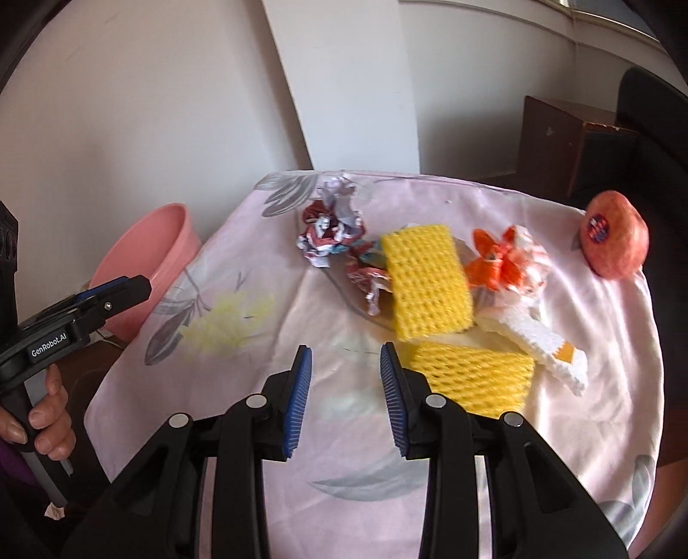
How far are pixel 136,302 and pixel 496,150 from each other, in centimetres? That's roughly 122 centimetres.
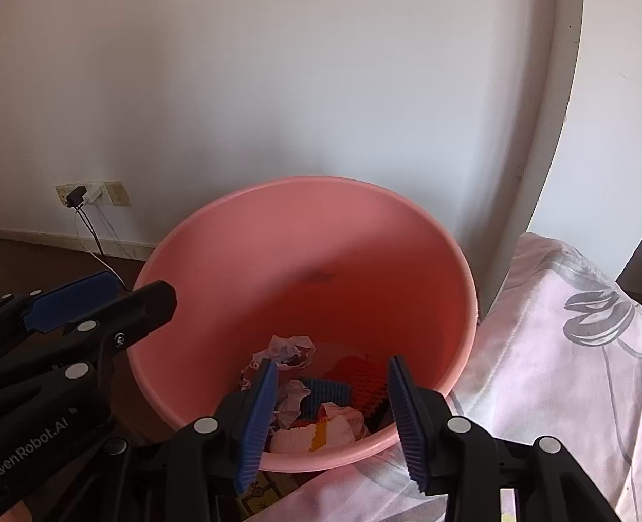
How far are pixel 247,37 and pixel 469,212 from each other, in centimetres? That's roughly 55 centimetres.
